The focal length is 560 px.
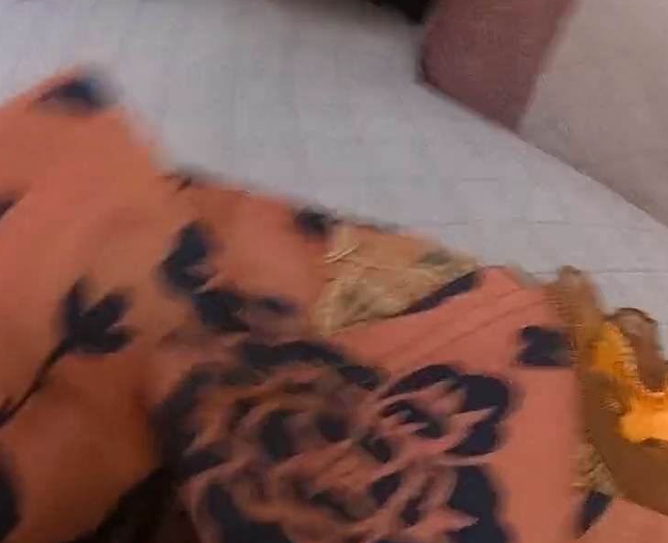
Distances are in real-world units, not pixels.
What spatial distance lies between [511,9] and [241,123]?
0.693 feet

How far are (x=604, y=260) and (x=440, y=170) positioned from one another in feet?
0.283

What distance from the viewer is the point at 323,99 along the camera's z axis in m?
0.283

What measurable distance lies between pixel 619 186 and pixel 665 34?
0.112 metres

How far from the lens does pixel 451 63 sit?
0.369 meters

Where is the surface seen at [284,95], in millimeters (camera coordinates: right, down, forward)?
(-27, -92, 279)

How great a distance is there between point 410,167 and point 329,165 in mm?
38

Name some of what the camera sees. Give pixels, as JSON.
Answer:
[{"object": "garment", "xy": [364, 489]}]

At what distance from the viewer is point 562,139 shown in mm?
344

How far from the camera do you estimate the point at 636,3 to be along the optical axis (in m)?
0.296

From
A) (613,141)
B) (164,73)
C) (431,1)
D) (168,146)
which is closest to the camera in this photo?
(168,146)

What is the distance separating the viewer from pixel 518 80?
1.142ft

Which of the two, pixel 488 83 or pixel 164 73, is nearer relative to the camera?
pixel 164 73

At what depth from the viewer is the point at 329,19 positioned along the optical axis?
0.363 m

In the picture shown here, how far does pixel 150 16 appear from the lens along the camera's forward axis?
0.333 m

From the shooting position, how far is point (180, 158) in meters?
0.225

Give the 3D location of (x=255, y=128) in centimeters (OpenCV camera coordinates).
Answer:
(-3.6, -6.7, 25.1)
